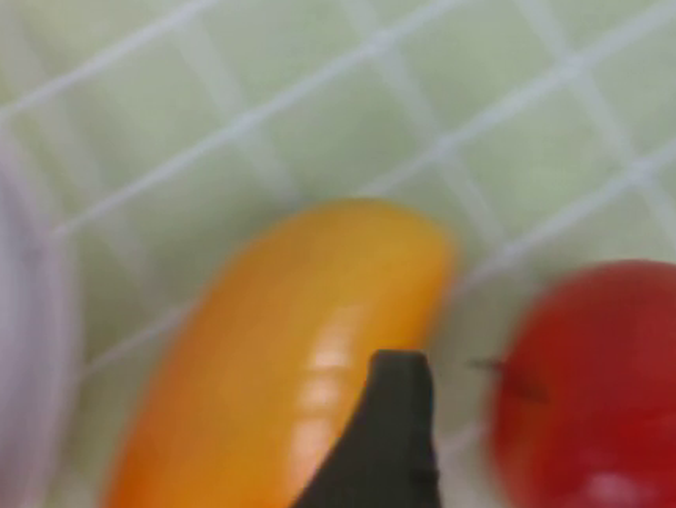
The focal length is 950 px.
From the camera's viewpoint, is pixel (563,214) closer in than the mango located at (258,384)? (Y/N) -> N
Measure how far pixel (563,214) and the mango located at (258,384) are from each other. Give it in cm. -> about 11.4 cm
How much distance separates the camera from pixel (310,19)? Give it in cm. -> about 30.0 cm
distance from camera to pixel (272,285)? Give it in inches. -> about 9.8 in
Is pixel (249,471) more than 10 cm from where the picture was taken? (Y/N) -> Y
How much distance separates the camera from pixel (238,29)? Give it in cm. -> about 30.0 cm
